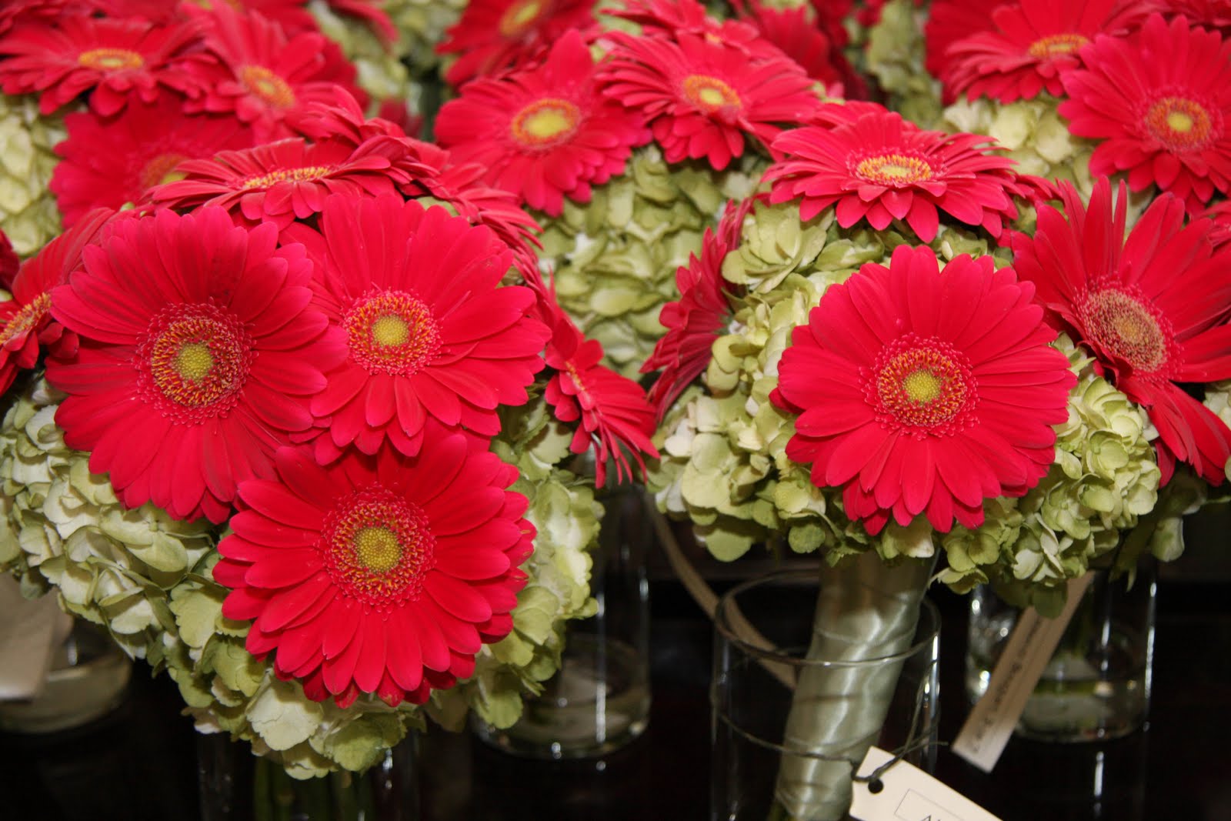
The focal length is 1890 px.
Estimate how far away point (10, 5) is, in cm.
77.9
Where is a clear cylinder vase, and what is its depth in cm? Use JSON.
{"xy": [597, 652], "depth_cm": 79.7}
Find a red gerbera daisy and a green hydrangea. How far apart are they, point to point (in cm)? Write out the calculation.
Red gerbera daisy: at (378, 569), depth ≈ 59.9 cm
Green hydrangea: at (742, 381), depth ≈ 65.4 cm
Gap across the image ≈ 13.4 cm
Depth gap = 65.4 - 59.9 = 5.5 cm
Straight-line distance = sqrt(gap across the image^2 + depth gap^2) = sqrt(13.4^2 + 5.5^2) = 14.5 cm
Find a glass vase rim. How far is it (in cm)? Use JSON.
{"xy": [803, 660], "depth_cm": 64.4}
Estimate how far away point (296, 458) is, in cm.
58.9
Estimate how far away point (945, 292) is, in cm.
60.1
